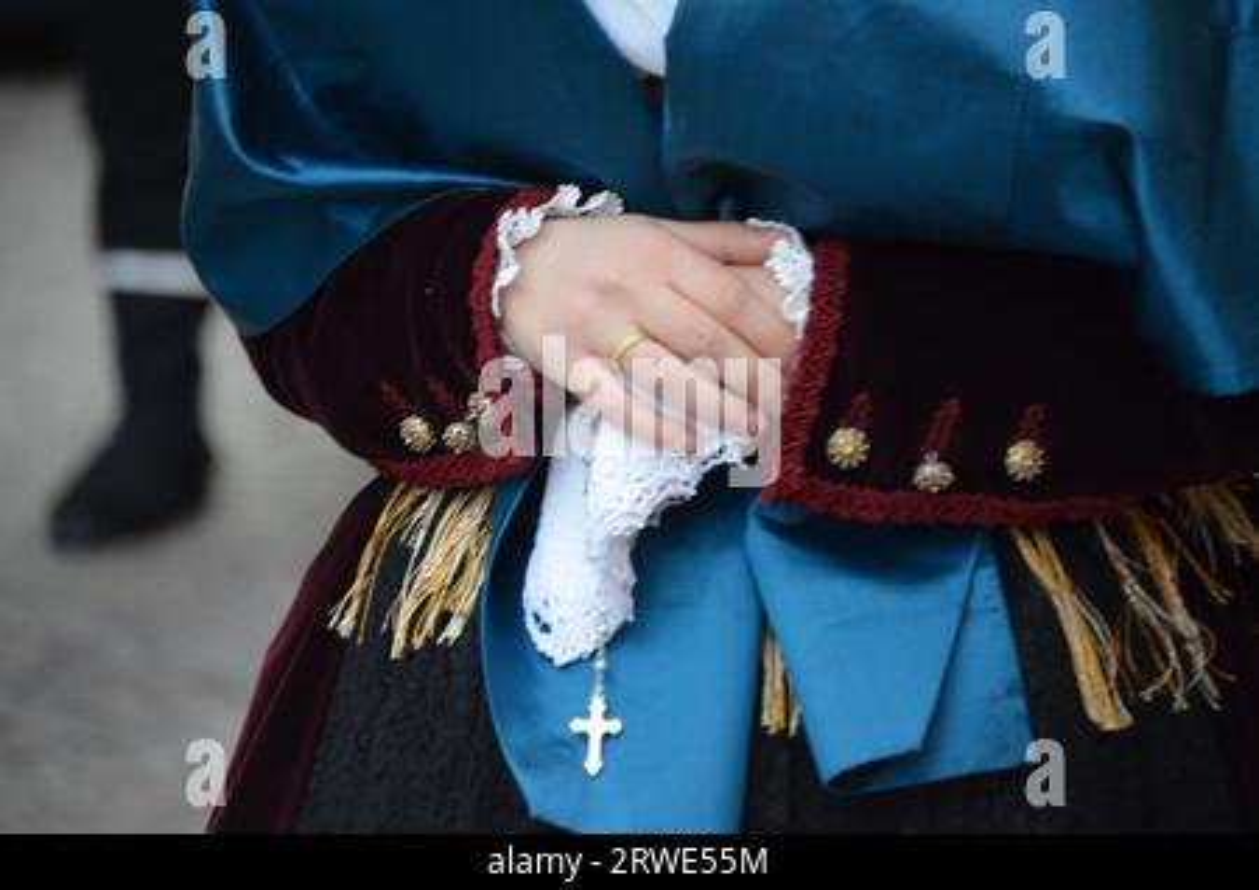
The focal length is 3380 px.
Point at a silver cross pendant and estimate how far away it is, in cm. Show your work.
Location: (597, 723)
Opposite edges: (591, 776), (600, 650)
Size in the image = sqrt((600 - 591)^2 + (776 - 650)^2) = 126 px
Actual size ≈ 6.4 cm
Distance from the camera = focal length * actual size / size in the image = 3380 * 6.4 / 126 = 171.7 cm
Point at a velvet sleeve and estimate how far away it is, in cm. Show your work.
Location: (401, 345)
Opposite edges: (362, 457), (463, 191)
Size in the image = sqrt((463 - 362)^2 + (457 - 191)^2) = 285 px
Actual size ≈ 14.9 cm
Distance from the camera = focal length * actual size / size in the image = 3380 * 14.9 / 285 = 176.7 cm
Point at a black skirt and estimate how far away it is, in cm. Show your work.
Location: (474, 790)
Opposite edges: (323, 740), (1254, 757)
Size in the image = sqrt((1254 - 323)^2 + (757 - 740)^2) = 931 px
Actual size ≈ 47.8 cm
Distance from the camera = focal length * actual size / size in the image = 3380 * 47.8 / 931 = 173.5 cm
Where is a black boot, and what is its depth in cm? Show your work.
Location: (144, 432)
Opposite edges: (116, 538), (180, 300)
Size in the image = sqrt((180 - 116)^2 + (538 - 300)^2) = 246 px
Actual size ≈ 27.1 cm
Distance from the camera = focal length * actual size / size in the image = 3380 * 27.1 / 246 = 372.3 cm
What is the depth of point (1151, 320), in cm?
168.5
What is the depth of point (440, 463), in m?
1.784
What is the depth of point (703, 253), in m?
1.721
